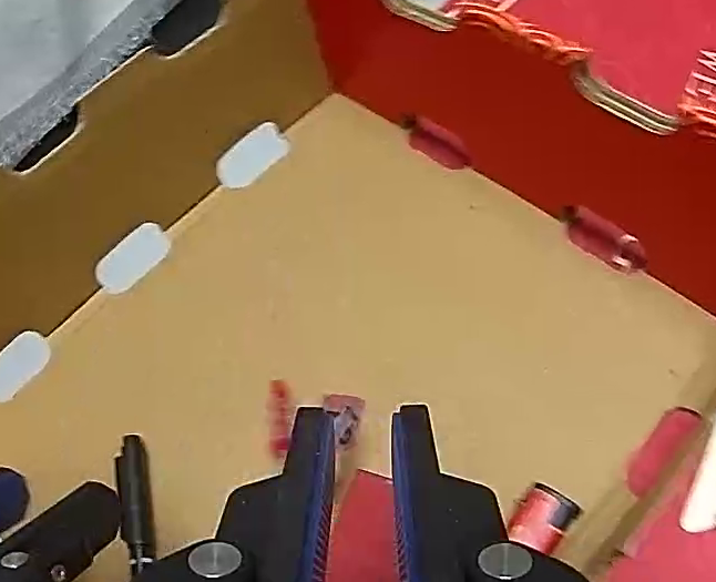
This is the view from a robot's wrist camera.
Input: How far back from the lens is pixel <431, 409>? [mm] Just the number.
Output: 248
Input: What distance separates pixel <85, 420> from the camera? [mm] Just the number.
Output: 275
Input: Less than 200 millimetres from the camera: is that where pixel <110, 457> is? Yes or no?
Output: no
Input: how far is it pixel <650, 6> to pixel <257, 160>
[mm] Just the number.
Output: 244
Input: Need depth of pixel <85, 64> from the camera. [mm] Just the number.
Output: 830
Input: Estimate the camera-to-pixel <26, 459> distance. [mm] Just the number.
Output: 270
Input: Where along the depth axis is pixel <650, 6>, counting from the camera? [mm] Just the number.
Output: 349
